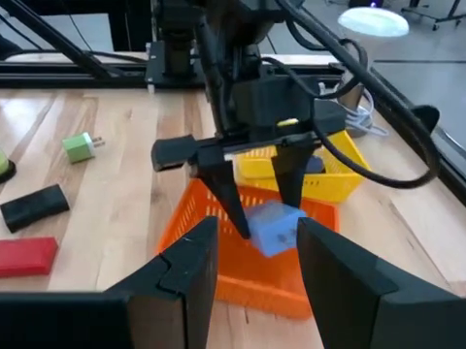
Question: If this photo were cropped to just its right half, would most of the green charger survive the crop?
Answer: No

Question: Which side edge of the image, right or left, would the green charger reach first if pushed sideways along the shortest route out?
Answer: Left

Question: Which of the red block at pixel (x=21, y=257) or the green charger survives longer if the picture is cropped downward from its top?
Answer: The red block

Question: If this photo were flipped upside down, would the green charger appear below the red block at pixel (x=21, y=257)?
Answer: Yes

